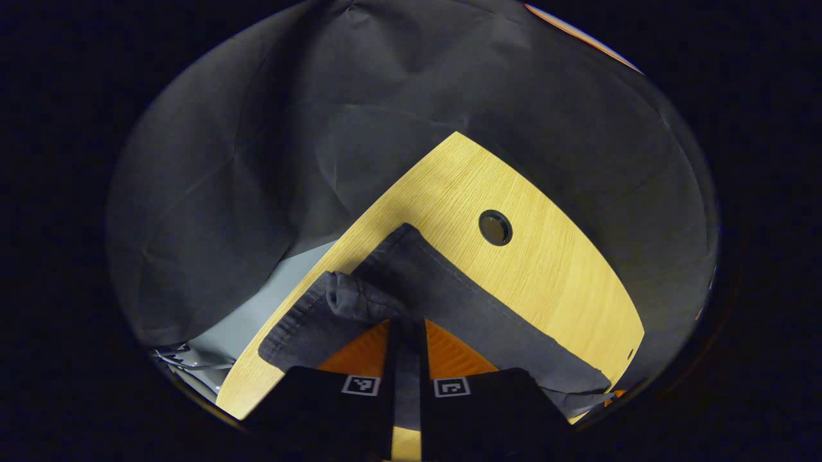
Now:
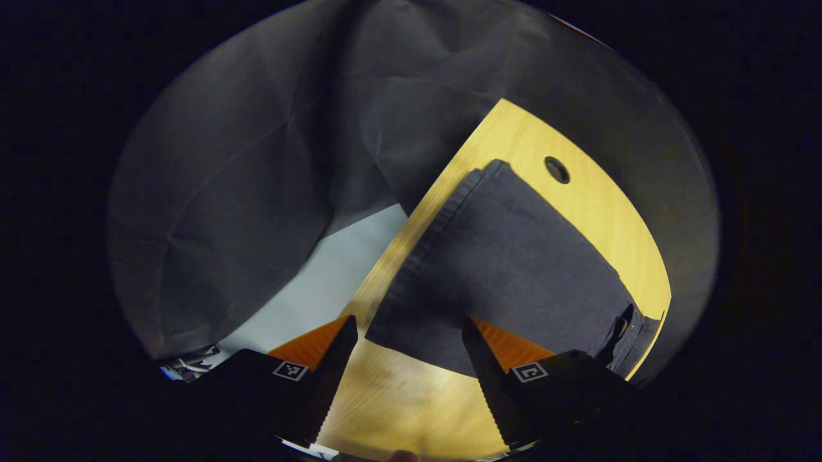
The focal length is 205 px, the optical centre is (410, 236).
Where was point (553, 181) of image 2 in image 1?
[484, 244]
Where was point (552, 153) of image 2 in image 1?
[496, 205]
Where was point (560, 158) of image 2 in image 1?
[506, 210]
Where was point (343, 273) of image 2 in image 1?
hidden
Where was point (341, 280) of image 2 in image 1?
hidden
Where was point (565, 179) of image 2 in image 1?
[505, 239]
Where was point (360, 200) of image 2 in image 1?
[320, 225]
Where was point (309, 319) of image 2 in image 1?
hidden
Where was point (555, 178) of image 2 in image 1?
[489, 238]
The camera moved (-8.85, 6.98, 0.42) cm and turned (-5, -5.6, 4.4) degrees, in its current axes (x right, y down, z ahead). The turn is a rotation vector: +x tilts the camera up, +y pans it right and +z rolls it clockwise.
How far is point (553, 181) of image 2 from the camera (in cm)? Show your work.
Match in image 1: (484, 244)
Lens distortion: too large to triangulate
Depth by eye ≈ 23.8 cm
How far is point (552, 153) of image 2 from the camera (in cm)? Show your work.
Match in image 1: (496, 205)
Lens distortion: too large to triangulate
Depth by eye ≈ 25.4 cm
